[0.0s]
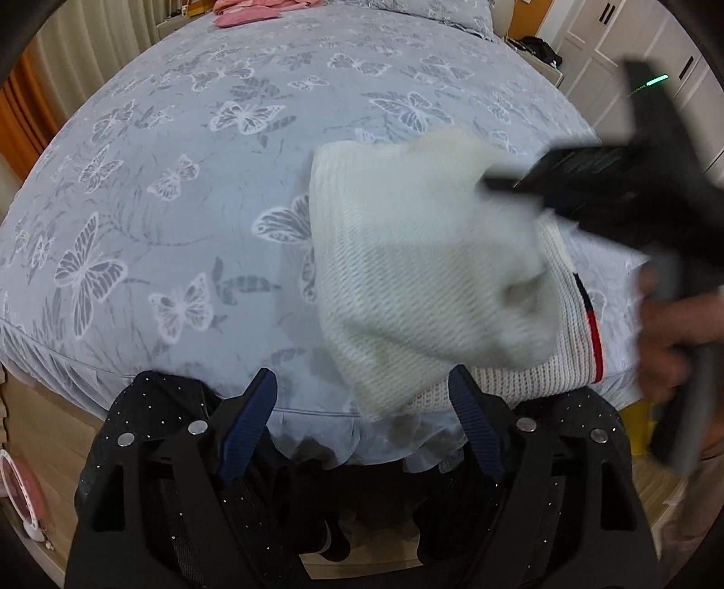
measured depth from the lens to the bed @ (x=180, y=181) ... 27.0 cm
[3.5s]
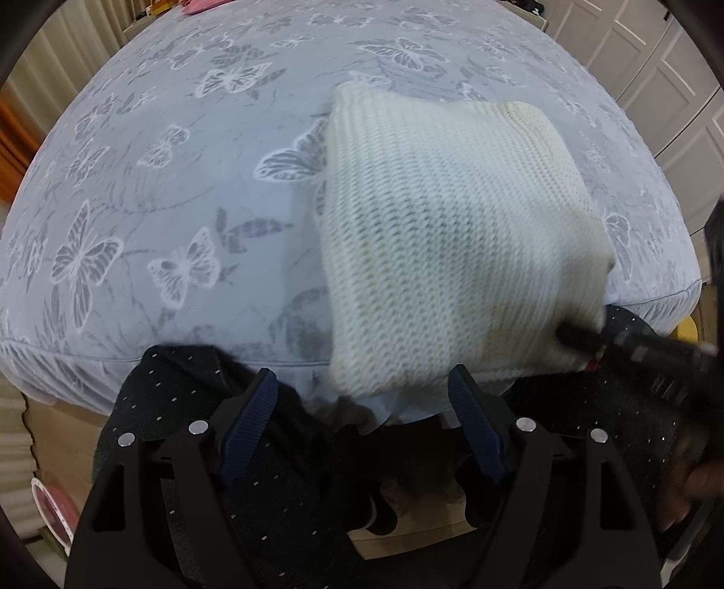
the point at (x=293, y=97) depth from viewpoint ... 25.7 cm
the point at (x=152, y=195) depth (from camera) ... 21.4 cm
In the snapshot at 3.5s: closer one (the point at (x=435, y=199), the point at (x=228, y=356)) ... the point at (x=435, y=199)
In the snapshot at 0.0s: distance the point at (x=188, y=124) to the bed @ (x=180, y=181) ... 14.0 cm
